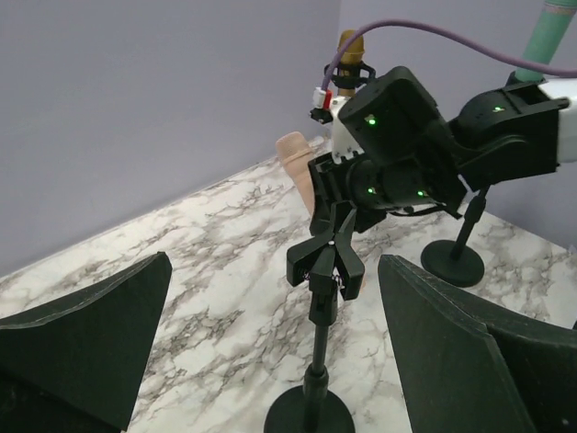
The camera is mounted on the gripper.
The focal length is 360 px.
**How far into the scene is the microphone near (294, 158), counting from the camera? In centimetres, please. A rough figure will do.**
about 46 cm

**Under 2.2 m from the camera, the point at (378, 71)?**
yes

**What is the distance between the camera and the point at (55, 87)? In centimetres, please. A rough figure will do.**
about 55 cm

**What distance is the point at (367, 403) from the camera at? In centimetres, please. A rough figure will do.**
about 46 cm

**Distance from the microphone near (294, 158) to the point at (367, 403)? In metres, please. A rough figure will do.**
about 0.33 m

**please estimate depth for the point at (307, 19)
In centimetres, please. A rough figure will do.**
about 83 cm

